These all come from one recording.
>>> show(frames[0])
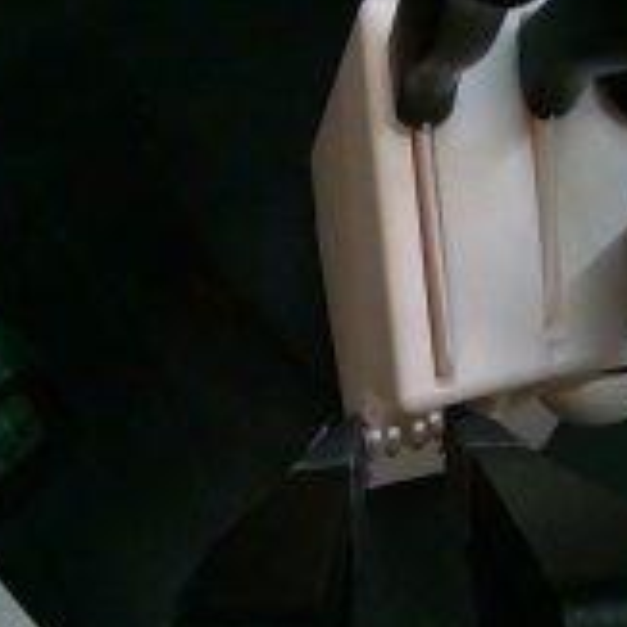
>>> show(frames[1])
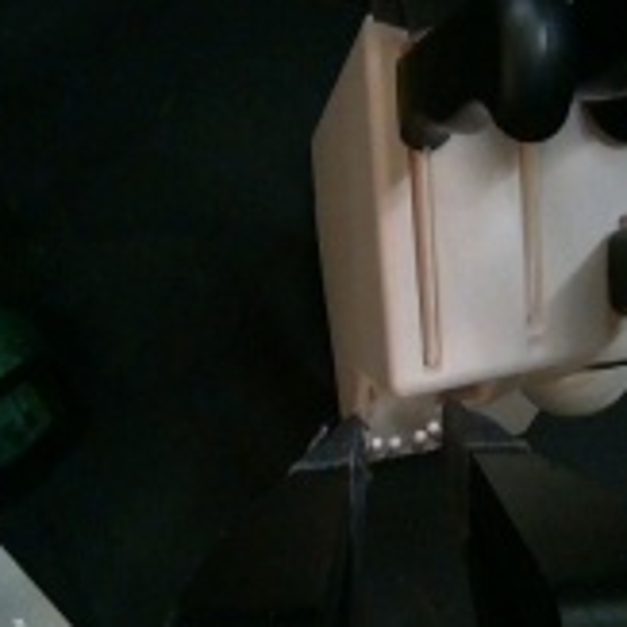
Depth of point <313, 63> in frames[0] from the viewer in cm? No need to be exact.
30 cm, roughly.
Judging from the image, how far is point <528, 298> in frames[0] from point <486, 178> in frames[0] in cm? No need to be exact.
Around 2 cm.
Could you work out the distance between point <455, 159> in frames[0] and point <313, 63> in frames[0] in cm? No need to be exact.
The distance is about 18 cm.
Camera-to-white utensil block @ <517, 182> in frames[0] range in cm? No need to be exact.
About 14 cm from the camera.
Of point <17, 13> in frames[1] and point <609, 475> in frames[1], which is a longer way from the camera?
I think point <17, 13> in frames[1].
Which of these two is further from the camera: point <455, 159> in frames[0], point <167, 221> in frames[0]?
That would be point <167, 221> in frames[0].
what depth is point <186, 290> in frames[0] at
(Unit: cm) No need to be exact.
26 cm or so.
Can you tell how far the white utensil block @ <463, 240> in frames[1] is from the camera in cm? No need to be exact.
Around 13 cm.
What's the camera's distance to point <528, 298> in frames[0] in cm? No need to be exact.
Point <528, 298> in frames[0] sits about 13 cm away.
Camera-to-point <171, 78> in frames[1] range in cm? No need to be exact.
31 cm from the camera.
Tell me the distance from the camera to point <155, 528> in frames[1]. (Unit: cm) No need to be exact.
I'd say 22 cm.
